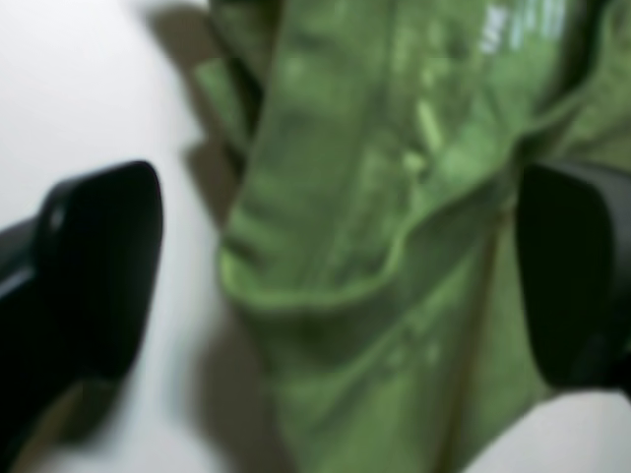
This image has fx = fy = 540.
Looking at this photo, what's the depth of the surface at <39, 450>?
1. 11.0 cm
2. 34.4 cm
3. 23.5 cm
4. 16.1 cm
1
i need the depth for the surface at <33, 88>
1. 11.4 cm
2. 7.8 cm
1
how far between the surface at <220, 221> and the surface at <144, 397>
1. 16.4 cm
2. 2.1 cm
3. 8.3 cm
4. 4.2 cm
4
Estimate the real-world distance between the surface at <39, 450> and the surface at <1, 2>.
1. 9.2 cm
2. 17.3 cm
1
